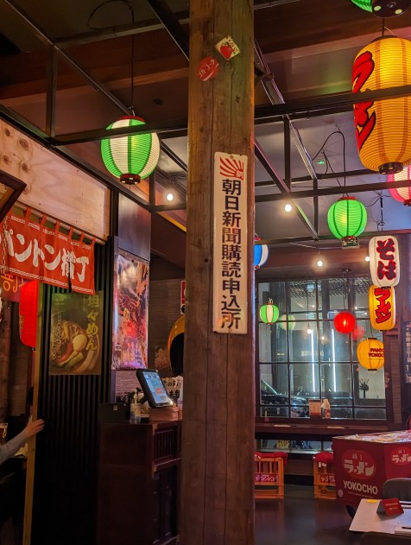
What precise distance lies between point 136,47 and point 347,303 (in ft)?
26.6

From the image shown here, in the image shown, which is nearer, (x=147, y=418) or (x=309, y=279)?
(x=147, y=418)

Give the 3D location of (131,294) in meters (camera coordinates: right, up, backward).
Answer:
(-0.84, -0.26, -6.45)

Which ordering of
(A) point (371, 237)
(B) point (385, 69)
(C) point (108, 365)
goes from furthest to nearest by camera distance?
(A) point (371, 237), (C) point (108, 365), (B) point (385, 69)

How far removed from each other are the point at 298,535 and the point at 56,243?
443 cm

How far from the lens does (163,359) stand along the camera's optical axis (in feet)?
36.1

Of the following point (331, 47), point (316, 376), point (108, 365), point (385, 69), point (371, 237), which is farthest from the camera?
point (316, 376)

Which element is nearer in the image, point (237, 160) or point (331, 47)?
point (237, 160)

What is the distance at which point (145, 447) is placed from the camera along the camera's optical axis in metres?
5.05

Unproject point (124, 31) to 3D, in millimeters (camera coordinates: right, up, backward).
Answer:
(-590, 1764, -4180)

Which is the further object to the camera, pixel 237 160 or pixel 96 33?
pixel 96 33

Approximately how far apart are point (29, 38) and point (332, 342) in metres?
8.90

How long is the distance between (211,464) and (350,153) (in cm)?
690

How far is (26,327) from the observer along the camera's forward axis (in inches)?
250

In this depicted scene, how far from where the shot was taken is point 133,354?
6373 mm

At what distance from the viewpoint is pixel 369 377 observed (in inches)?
462

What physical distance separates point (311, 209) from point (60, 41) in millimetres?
7040

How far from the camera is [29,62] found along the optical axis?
531 cm

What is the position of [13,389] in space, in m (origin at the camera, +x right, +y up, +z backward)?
(-3.60, -2.21, -10.54)

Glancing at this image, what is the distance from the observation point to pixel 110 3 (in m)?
4.84

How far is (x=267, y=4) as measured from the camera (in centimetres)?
433

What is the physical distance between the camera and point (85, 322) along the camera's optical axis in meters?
6.05

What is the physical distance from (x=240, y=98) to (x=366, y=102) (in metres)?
1.63
